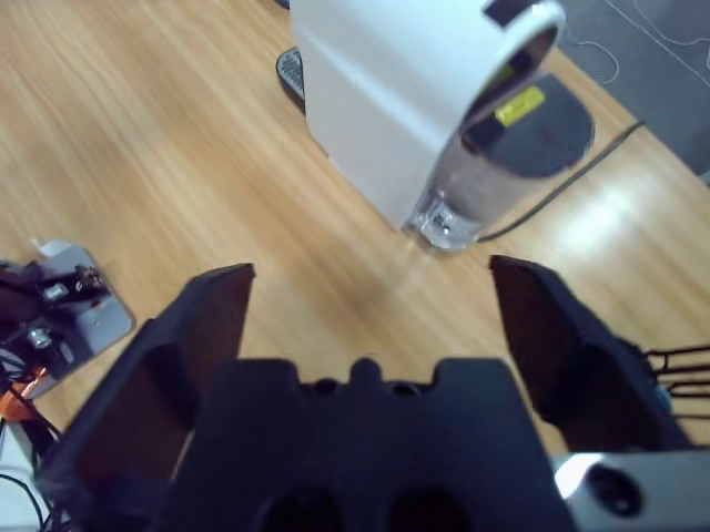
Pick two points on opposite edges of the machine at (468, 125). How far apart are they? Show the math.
True size: about 28.2 cm
Opposite edges: (307, 125), (592, 125)
Apparent size = 592 - 307 = 285 px
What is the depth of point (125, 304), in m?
0.321
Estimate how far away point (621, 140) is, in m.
0.464
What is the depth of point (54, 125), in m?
0.367
